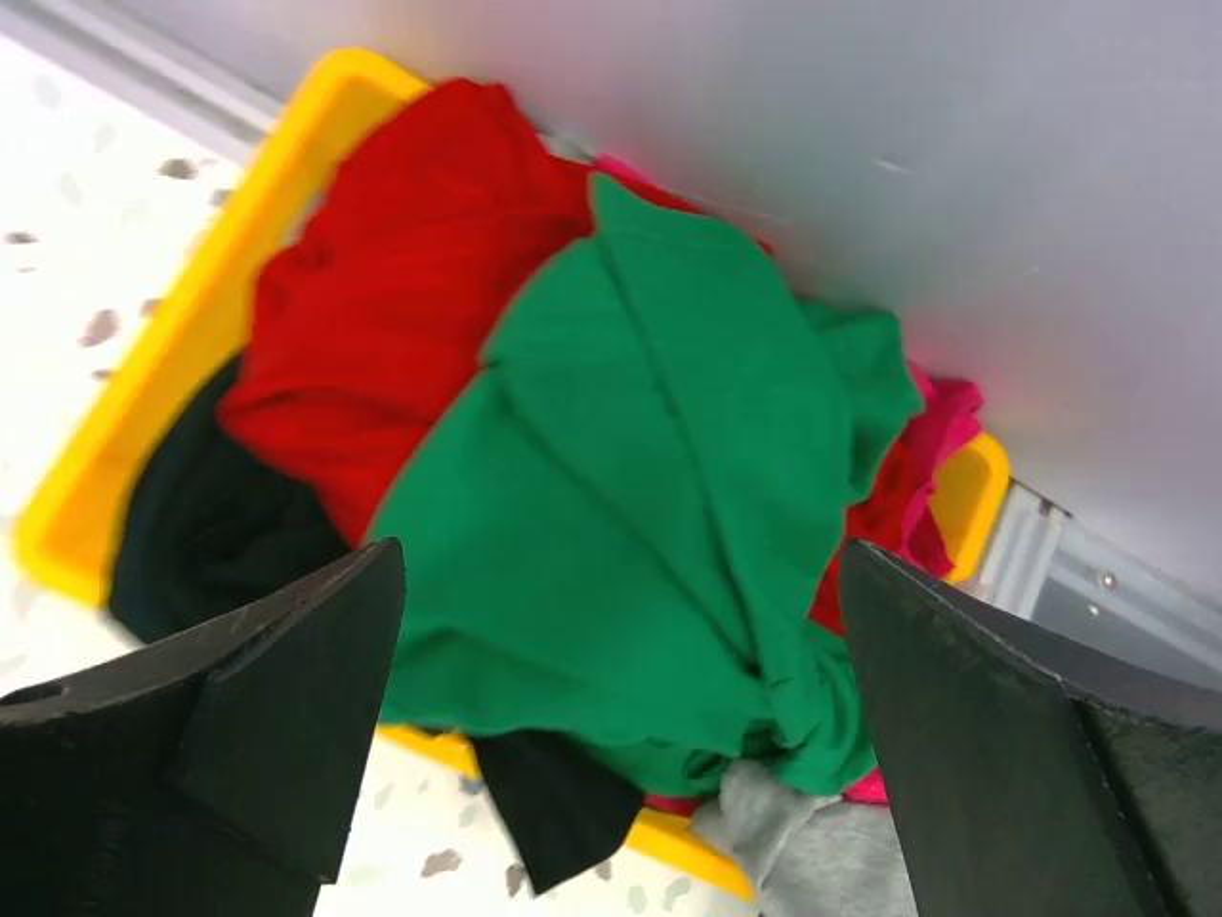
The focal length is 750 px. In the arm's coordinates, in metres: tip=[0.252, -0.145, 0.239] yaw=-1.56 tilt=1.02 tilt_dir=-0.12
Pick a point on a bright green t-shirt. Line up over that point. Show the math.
Bright green t-shirt: pixel (650, 516)
Going straight down, the gripper lands at: (567, 562)
Offset right in the picture ≈ 0.022 m
Offset up in the picture ≈ 0.014 m
Picture right, in the arm's axes = (cos(yaw), sin(yaw)) = (cos(-1.56), sin(-1.56)) = (0.011, -1.000)
Picture up, in the arm's axes = (-sin(yaw), cos(yaw)) = (1.000, 0.011)
Move = offset right * picture right + offset up * picture up = 0.022 * (0.011, -1.000) + 0.014 * (1.000, 0.011) = (0.014, -0.022) m
Target = tip + move = (0.252, -0.145) + (0.014, -0.022) = (0.266, -0.167) m
Distance to move = sqrt(0.014^2 + (-0.022)^2) = 0.026 m
Lined up before moving (within 0.02 m)? 0.026 >= 0.02, so no
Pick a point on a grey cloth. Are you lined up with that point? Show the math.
Grey cloth: pixel (802, 851)
Going straight down, the gripper lands at: (567, 562)
Offset right in the picture ≈ 0.109 m
Offset up in the picture ≈ -0.114 m
Picture right, in the arm's axes = (cos(yaw), sin(yaw)) = (cos(-1.56), sin(-1.56)) = (0.011, -1.000)
Picture up, in the arm's axes = (-sin(yaw), cos(yaw)) = (1.000, 0.011)
Move = offset right * picture right + offset up * picture up = 0.109 * (0.011, -1.000) + (-0.114) * (1.000, 0.011) = (-0.113, -0.110) m
Target = tip + move = (0.252, -0.145) + (-0.113, -0.110) = (0.139, -0.255) m
Distance to move = sqrt((-0.113)^2 + (-0.110)^2) = 0.158 m
Lined up (within 0.02 m)? 0.158 >= 0.02, so no
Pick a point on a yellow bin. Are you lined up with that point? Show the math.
Yellow bin: pixel (172, 363)
Going straight down, the gripper lands at: (567, 562)
Offset right in the picture ≈ -0.140 m
Offset up in the picture ≈ 0.075 m
Picture right, in the arm's axes = (cos(yaw), sin(yaw)) = (cos(-1.56), sin(-1.56)) = (0.011, -1.000)
Picture up, in the arm's axes = (-sin(yaw), cos(yaw)) = (1.000, 0.011)
Move = offset right * picture right + offset up * picture up = -0.140 * (0.011, -1.000) + 0.075 * (1.000, 0.011) = (0.073, 0.141) m
Target = tip + move = (0.252, -0.145) + (0.073, 0.141) = (0.325, -0.004) m
Distance to move = sqrt(0.073^2 + 0.141^2) = 0.159 m
Lined up (within 0.02 m)? 0.159 >= 0.02, so no
